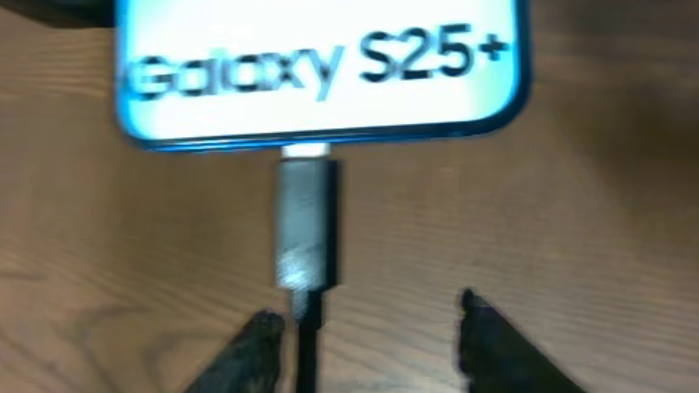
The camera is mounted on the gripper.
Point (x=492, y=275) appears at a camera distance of 10.5 in.
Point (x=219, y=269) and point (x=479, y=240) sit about 7.5 in from each other.
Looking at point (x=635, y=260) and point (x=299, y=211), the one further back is point (x=635, y=260).
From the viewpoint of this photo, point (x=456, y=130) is 2.9 in away.
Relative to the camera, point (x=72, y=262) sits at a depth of 17.1 in.
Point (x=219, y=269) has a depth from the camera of 14.0 in.
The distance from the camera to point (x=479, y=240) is 10.7 in.
